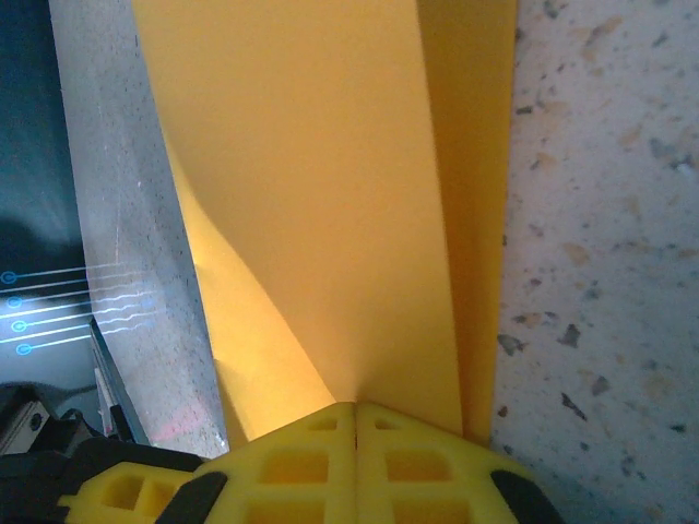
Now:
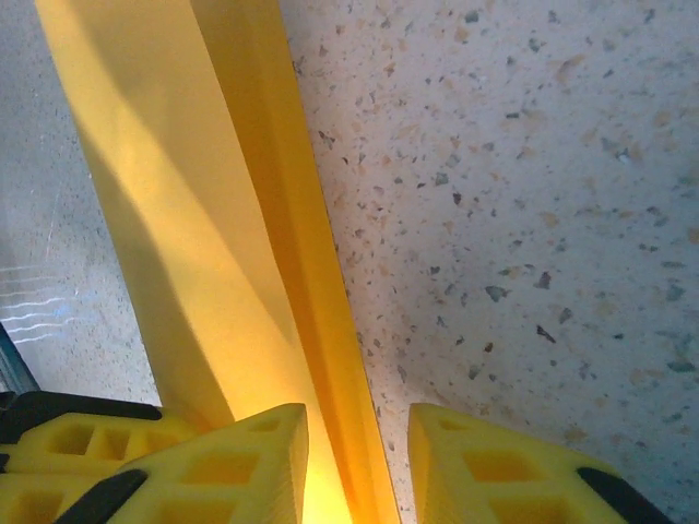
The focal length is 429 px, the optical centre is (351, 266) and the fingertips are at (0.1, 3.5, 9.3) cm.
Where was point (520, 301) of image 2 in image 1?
[540, 359]
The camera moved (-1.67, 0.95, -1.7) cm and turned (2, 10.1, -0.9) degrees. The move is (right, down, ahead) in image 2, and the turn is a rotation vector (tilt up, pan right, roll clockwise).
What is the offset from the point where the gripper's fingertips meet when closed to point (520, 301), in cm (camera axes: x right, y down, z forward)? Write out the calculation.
Match in image 1: (540, 359)
Lens distortion: small
With the camera's turn undone = (540, 359) rotated by (-2, -10.1, 0.9) degrees = (455, 371)
Parallax in y = 371 - 301 = 70 px
Pixels from centre = 371 - 266 = 105 px
Depth = (focal length * move down - pixels from centre * move ahead) / parallax = (429 * 0.95 - 105 * (-1.7)) / 70 = (407.55 - (-178.5)) / 70 = 586.05 / 70 = 8.4 cm
Right of the camera = (x - centre x) * depth / focal length = (520 - 351) * 8.4 / 429 = 3.3 cm
Down from the camera = (y - centre y) * depth / focal length = (301 - 266) * 8.4 / 429 = 0.7 cm
From the fingertips = (right, down, depth) - fingertips = (3.3, 0.7, 8.4) - (0.1, 3.5, 9.3) = (3.2, -2.8, -0.9) cm
Between the fingers? no
